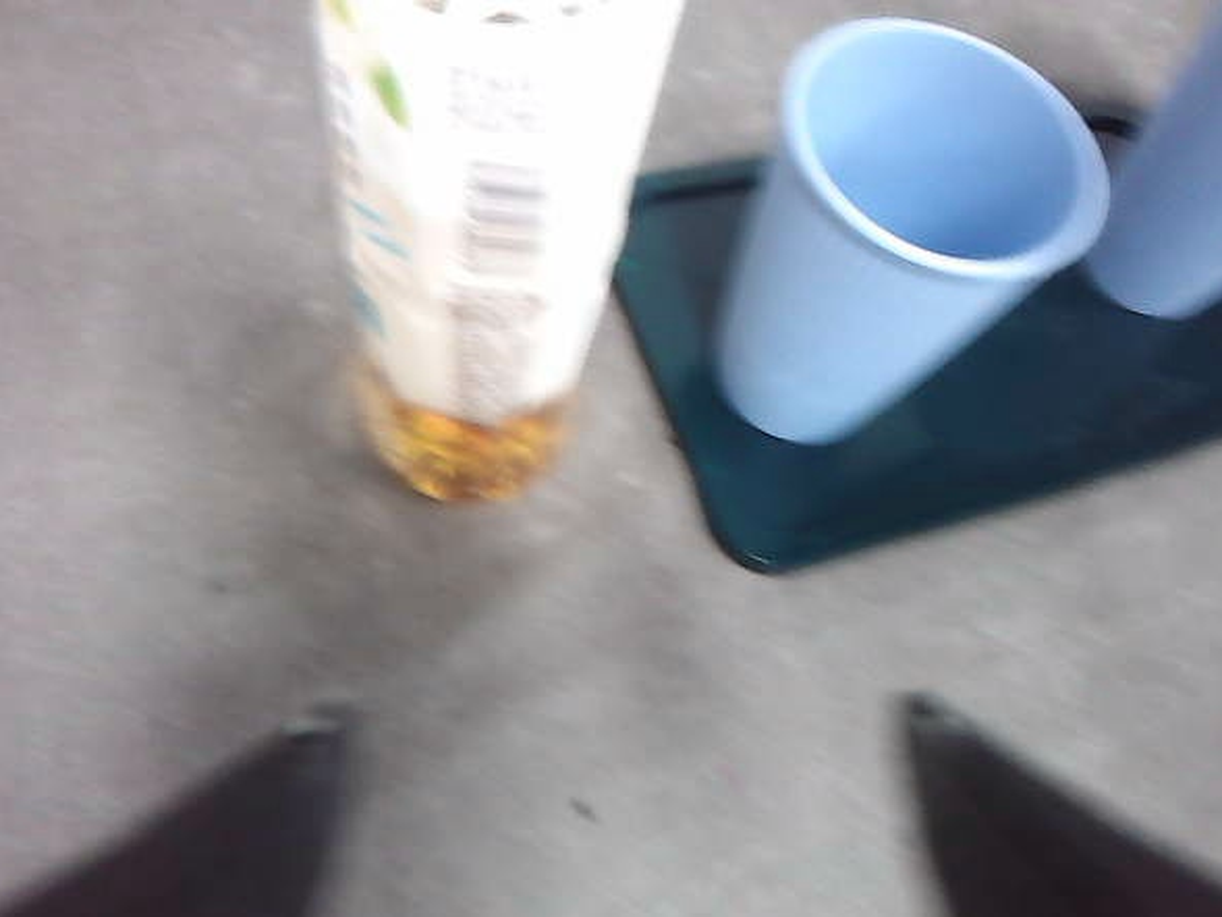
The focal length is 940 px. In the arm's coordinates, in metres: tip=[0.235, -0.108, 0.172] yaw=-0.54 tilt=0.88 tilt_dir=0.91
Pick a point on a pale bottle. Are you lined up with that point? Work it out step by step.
Pale bottle: at (486, 210)
Going straight down, the gripper lands at: (550, 890)
Gap right in the picture ≈ -0.026 m
Gap up in the picture ≈ 0.111 m
Picture right, in the arm's axes = (cos(yaw), sin(yaw)) = (cos(-0.54), sin(-0.54)) = (0.858, -0.514)
Picture up, in the arm's axes = (-sin(yaw), cos(yaw)) = (0.514, 0.858)
Move = gap right · picture right + gap up · picture up = -0.026 · (0.858, -0.514) + 0.111 · (0.514, 0.858) = (0.035, 0.109) m
Target = tip + move = (0.235, -0.108) + (0.035, 0.109) = (0.270, 0.001) m
Distance to move = √(0.035² + 0.109²) = 0.114 m
Lined up (within 0.02 m)? 0.114 ≥ 0.02, so no
